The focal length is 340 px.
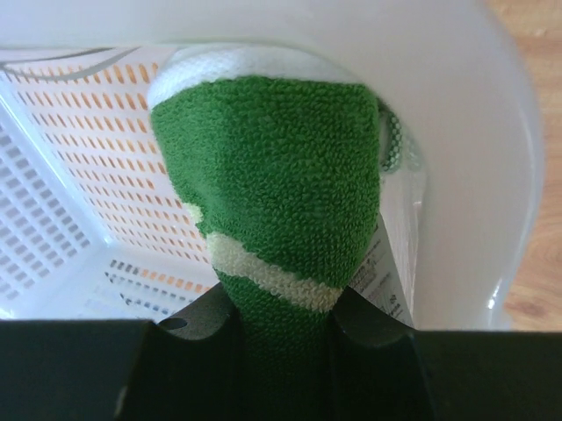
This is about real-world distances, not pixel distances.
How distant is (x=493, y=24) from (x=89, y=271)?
371 millimetres

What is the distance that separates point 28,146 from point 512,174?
337 mm

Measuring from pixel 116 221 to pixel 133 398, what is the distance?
32.2 cm

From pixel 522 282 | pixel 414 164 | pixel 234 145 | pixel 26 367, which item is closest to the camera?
pixel 26 367

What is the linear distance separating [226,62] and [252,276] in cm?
4.6

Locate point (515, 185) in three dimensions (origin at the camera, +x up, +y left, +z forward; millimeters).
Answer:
(12, -102, 151)

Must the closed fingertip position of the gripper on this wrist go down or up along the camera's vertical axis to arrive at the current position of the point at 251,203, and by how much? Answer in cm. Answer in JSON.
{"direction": "up", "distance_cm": 2.2}

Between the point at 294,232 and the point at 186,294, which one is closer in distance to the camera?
the point at 294,232

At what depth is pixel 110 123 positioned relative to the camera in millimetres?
226

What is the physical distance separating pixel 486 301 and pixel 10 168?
36.3 centimetres

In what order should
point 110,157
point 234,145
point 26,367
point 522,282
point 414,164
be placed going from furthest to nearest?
1. point 110,157
2. point 522,282
3. point 414,164
4. point 234,145
5. point 26,367

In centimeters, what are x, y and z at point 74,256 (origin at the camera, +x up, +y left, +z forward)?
(-4.3, 21.2, 33.8)

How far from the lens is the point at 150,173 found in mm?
247

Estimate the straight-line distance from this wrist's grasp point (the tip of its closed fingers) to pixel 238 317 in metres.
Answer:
0.07

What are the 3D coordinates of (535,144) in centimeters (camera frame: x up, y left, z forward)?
(2.8, -10.0, 13.6)

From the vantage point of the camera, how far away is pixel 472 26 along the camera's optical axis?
11.6cm

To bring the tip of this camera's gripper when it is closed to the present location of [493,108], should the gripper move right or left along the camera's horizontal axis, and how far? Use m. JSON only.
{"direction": "right", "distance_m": 0.081}

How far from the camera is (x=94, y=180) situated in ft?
0.94

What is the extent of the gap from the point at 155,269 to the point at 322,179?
0.991 ft

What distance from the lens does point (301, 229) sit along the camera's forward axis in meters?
0.07

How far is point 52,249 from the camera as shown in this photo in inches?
12.65

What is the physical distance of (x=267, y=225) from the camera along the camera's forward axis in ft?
0.24

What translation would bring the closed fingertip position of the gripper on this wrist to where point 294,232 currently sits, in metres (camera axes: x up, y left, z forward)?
(0.016, -0.003, -0.075)

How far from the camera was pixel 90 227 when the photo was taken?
342 mm

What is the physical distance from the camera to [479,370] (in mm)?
31

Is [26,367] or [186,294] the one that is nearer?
[26,367]

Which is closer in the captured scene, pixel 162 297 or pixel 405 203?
pixel 405 203
